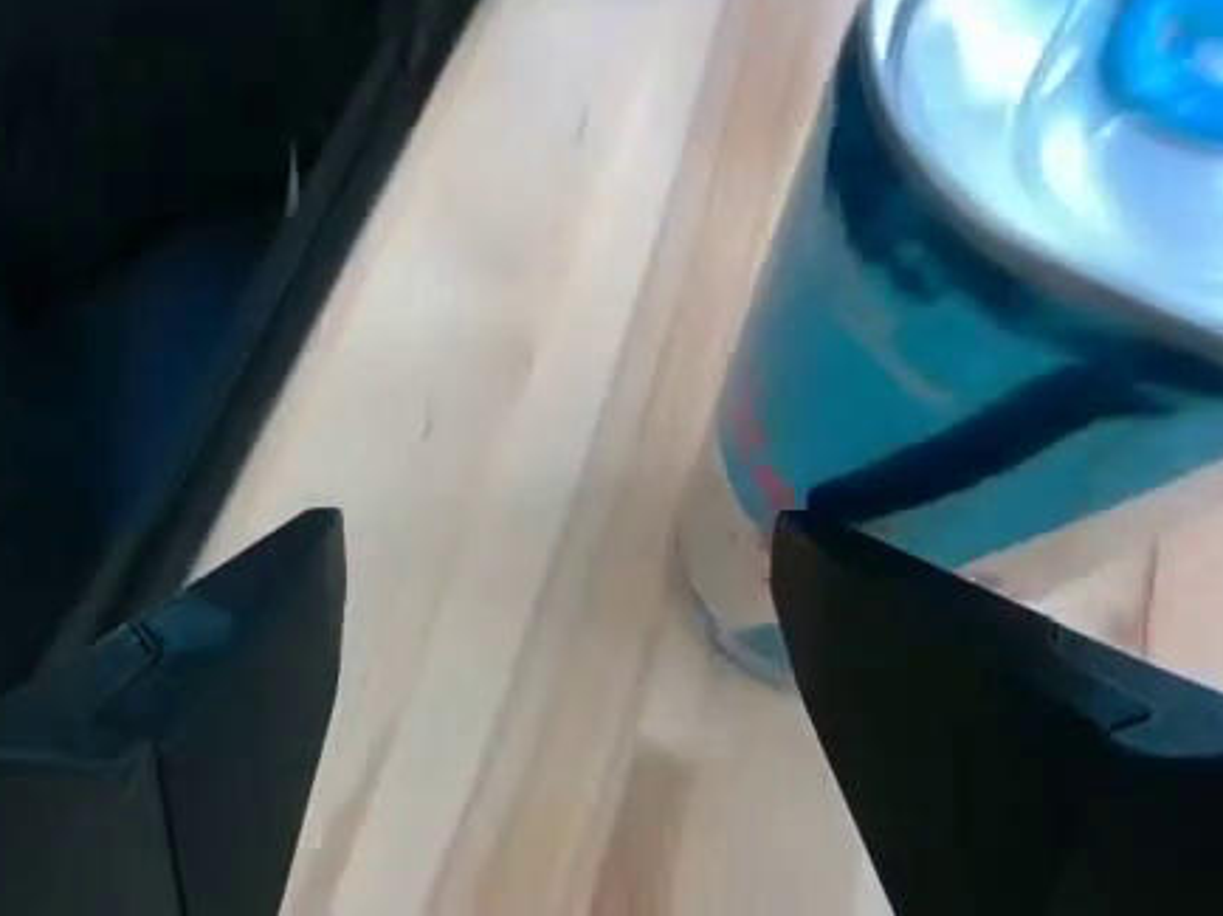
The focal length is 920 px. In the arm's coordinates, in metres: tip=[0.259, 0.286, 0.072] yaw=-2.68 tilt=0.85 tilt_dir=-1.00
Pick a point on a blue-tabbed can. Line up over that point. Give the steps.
Blue-tabbed can: at (1080, 286)
Going straight down, the gripper lands at: (601, 697)
Offset right in the image ≈ 0.038 m
Offset up in the image ≈ 0.005 m
Image right, in the arm's axes = (cos(yaw), sin(yaw)) = (cos(-2.68), sin(-2.68)) = (-0.895, -0.445)
Image up, in the arm's axes = (-sin(yaw), cos(yaw)) = (0.445, -0.895)
Move = offset right × image right + offset up × image up = 0.038 × (-0.895, -0.445) + 0.005 × (0.445, -0.895) = (-0.032, -0.021) m
Goal = tip + move = (0.259, 0.286) + (-0.032, -0.021) = (0.227, 0.265) m
Distance to move = √((-0.032)² + (-0.021)²) = 0.038 m
Lined up before moving (within 0.02 m)? 0.038 ≥ 0.02, so no
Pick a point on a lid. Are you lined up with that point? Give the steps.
Lid: at (1137, 54)
Going straight down, the gripper lands at: (601, 697)
Offset right in the image ≈ 0.047 m
Offset up in the image ≈ 0.025 m
Image right, in the arm's axes = (cos(yaw), sin(yaw)) = (cos(-2.68), sin(-2.68)) = (-0.895, -0.445)
Image up, in the arm's axes = (-sin(yaw), cos(yaw)) = (0.445, -0.895)
Move = offset right × image right + offset up × image up = 0.047 × (-0.895, -0.445) + 0.025 × (0.445, -0.895) = (-0.031, -0.043) m
Goal = tip + move = (0.259, 0.286) + (-0.031, -0.043) = (0.228, 0.243) m
Distance to move = √((-0.031)² + (-0.043)²) = 0.053 m
Lined up (within 0.02 m)? 0.053 ≥ 0.02, so no
